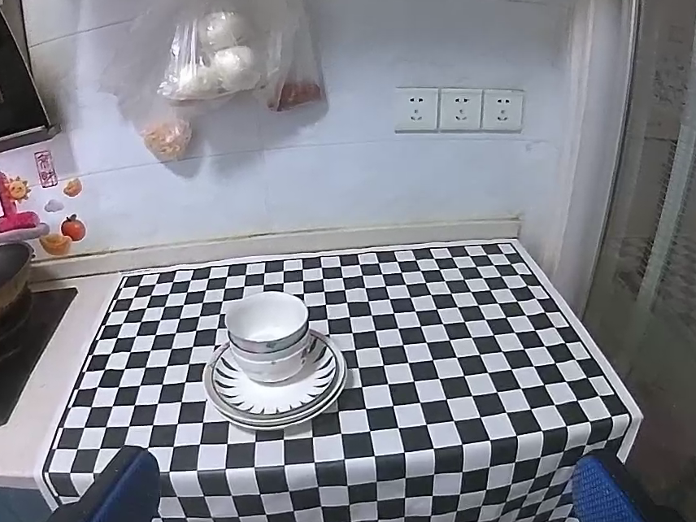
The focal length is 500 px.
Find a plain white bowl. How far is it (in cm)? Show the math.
Location: (267, 322)
Endpoints: (224, 323), (308, 323)
Apparent span = 308 − 224 = 84 px
Actual span ≈ 11.0 cm
Depth = focal length × actual span ÷ apparent span = 500 × 11.0 ÷ 84 = 65.5 cm
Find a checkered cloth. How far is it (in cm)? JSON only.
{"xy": [460, 424], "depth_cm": 63.0}
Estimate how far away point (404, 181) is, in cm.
95.6
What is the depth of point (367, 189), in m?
0.958
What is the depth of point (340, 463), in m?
0.586
